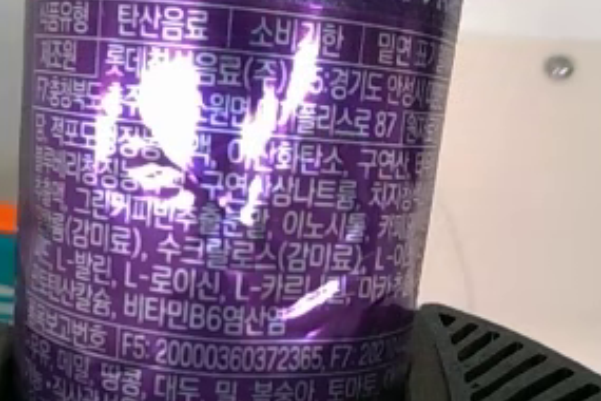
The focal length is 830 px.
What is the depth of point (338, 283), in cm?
9.5
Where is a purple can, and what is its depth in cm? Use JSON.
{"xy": [222, 188], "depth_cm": 9.0}
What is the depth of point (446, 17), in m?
0.098
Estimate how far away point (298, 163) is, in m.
0.090
